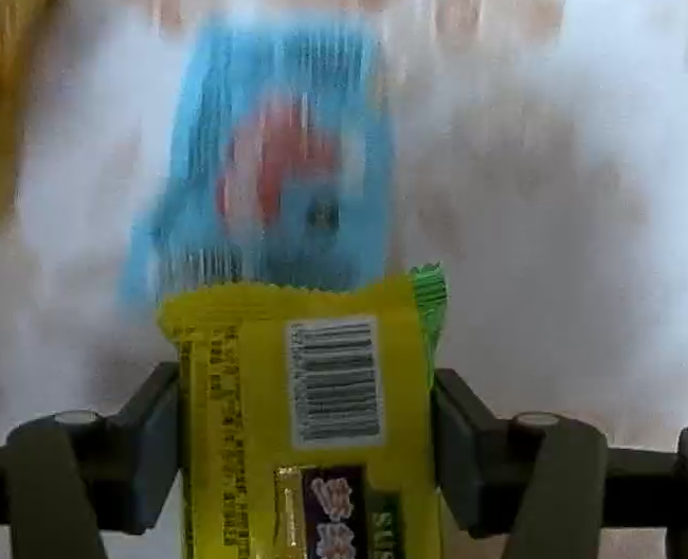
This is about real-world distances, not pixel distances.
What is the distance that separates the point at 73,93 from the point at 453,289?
12.7 cm

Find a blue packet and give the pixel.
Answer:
(271, 167)

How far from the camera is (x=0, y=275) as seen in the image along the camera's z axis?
0.650ft

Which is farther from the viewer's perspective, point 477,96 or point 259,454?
point 477,96

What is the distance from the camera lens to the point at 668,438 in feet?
0.585

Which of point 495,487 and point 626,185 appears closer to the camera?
point 495,487

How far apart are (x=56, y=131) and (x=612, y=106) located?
0.166 meters

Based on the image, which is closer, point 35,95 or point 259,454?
point 259,454

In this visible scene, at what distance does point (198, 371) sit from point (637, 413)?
0.111m

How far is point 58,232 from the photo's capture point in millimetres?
204

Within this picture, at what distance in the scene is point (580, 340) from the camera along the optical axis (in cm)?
19.2

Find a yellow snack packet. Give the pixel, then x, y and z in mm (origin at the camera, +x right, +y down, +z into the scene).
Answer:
[306, 443], at (-6, 27, 128)

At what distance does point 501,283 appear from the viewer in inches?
7.86

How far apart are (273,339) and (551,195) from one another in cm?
10.7

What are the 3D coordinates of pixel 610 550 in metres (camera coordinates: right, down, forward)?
(0.058, 0.060, 0.157)

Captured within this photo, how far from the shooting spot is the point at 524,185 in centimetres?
21.1

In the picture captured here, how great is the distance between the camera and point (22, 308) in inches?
7.67

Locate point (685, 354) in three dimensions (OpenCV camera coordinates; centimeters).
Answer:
(8.8, 2.1, 18.9)

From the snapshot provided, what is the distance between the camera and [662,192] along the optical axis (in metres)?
0.209
